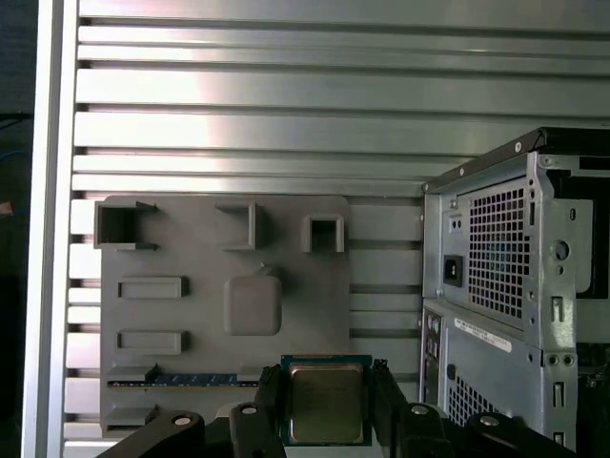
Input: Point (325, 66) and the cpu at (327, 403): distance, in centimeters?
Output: around 29.5 cm
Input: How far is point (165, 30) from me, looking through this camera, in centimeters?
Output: around 34.3 cm
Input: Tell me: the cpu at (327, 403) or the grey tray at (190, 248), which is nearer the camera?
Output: the cpu
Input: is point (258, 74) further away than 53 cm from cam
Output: no
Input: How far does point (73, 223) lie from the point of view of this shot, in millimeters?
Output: around 336 mm
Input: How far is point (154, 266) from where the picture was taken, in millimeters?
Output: around 329 mm
